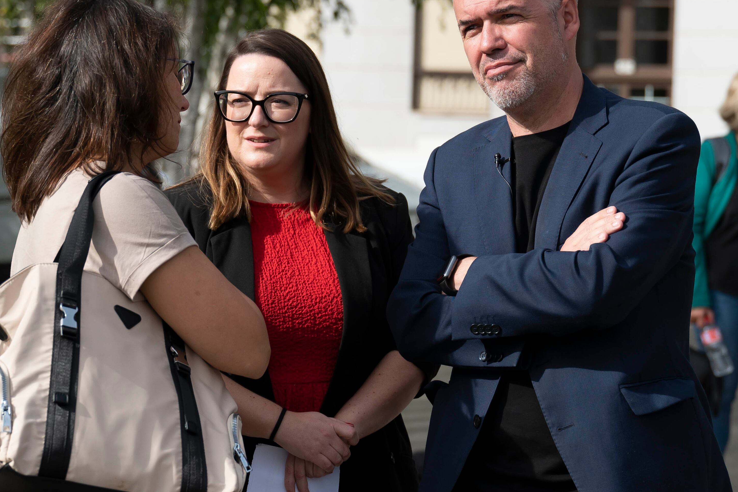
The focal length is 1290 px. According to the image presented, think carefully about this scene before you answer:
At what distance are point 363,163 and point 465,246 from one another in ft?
31.7

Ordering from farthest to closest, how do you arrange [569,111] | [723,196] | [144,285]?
1. [723,196]
2. [569,111]
3. [144,285]

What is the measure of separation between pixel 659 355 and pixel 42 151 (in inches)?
47.0

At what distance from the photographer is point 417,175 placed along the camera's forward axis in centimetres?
2133

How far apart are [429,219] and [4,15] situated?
474 inches

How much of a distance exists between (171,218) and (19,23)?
15608mm

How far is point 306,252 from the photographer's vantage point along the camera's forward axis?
9.40 ft

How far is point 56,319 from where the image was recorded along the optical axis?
208cm

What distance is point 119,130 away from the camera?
7.40 ft

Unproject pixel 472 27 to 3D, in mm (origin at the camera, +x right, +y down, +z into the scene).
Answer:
(212, -447, 2624)

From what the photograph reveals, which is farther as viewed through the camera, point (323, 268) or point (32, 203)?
point (323, 268)

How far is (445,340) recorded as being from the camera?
257 centimetres

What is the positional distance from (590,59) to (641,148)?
19.3m

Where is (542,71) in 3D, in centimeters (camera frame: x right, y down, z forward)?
(35, -35, 256)

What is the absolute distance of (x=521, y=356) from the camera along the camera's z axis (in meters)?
2.49

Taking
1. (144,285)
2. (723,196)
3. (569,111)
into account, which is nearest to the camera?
(144,285)

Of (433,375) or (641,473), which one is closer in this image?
(641,473)

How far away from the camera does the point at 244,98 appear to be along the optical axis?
113 inches

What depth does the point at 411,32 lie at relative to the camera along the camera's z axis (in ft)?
68.4

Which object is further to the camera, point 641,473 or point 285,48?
point 285,48

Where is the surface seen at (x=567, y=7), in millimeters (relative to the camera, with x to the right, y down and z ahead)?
(407, -490, 2629)

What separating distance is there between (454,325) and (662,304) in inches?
16.1

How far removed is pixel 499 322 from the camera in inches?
96.8
